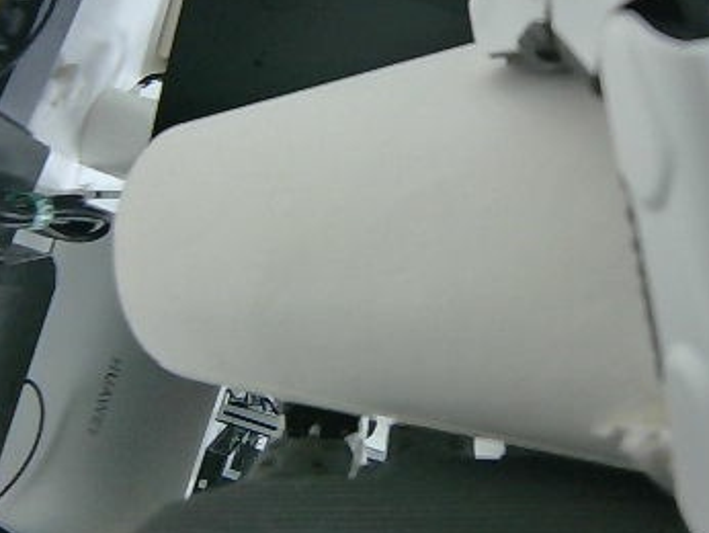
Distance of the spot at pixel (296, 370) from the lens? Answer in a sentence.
The depth of the spot at pixel (296, 370) is 15.1 cm.

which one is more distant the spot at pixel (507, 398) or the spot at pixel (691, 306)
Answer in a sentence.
Checking the spot at pixel (507, 398) against the spot at pixel (691, 306), the farther from the camera turns out to be the spot at pixel (507, 398).

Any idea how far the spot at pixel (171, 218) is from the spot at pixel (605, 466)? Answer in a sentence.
Taking depth into account, the spot at pixel (171, 218) and the spot at pixel (605, 466) are 8.0 cm apart.

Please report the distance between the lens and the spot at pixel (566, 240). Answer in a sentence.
The depth of the spot at pixel (566, 240) is 12.3 cm.

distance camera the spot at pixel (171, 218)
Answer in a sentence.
The spot at pixel (171, 218) sits 16.2 cm from the camera.

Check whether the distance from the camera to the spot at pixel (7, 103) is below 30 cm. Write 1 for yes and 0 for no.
0

